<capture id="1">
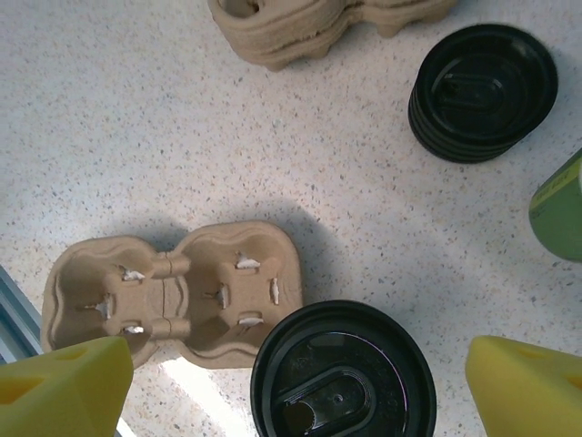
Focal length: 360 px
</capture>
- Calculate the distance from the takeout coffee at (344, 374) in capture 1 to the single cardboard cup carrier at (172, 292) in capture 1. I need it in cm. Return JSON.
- {"result_cm": 15.6}
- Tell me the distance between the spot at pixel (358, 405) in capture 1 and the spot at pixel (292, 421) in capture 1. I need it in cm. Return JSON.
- {"result_cm": 3.1}
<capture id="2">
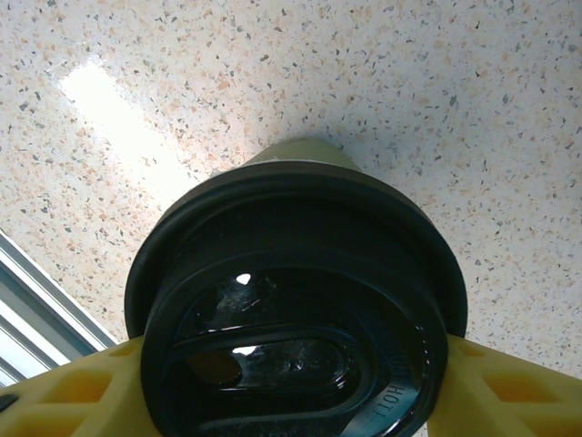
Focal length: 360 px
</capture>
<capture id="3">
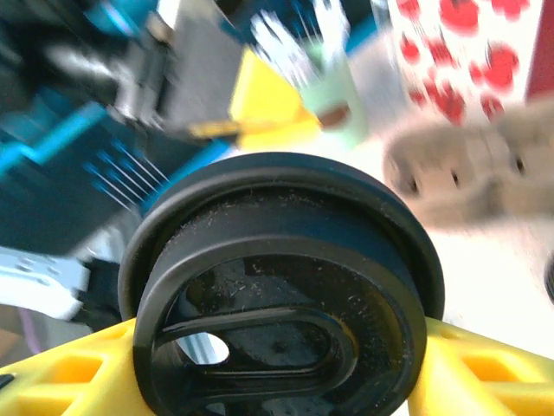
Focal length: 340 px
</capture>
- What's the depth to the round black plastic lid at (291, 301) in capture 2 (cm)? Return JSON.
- {"result_cm": 7.4}
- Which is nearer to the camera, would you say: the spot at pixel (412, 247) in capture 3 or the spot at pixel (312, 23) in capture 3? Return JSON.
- {"result": "spot at pixel (412, 247) in capture 3"}
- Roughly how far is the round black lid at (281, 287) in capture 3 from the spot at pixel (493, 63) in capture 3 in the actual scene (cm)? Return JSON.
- {"result_cm": 41.6}
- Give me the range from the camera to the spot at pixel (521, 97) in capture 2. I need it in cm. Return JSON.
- {"result_cm": 17.8}
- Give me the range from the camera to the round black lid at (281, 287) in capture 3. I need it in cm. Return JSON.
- {"result_cm": 7.6}
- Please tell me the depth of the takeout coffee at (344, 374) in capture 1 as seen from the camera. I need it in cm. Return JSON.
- {"result_cm": 16.3}
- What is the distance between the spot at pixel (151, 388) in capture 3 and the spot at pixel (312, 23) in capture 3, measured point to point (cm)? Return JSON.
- {"result_cm": 80.5}
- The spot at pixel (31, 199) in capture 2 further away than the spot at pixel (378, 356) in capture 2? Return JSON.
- {"result": true}
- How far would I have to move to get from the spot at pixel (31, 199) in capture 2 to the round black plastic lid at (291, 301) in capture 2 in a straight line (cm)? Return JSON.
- {"result_cm": 20.2}
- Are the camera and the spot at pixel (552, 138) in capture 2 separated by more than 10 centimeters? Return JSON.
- {"result": true}
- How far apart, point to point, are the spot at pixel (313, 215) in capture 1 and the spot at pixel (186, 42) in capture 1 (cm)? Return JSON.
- {"result_cm": 23.5}
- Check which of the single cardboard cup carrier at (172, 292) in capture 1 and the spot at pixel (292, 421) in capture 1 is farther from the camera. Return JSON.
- {"result": "single cardboard cup carrier at (172, 292) in capture 1"}
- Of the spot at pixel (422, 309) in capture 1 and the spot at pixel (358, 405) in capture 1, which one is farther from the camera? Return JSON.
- {"result": "spot at pixel (422, 309) in capture 1"}
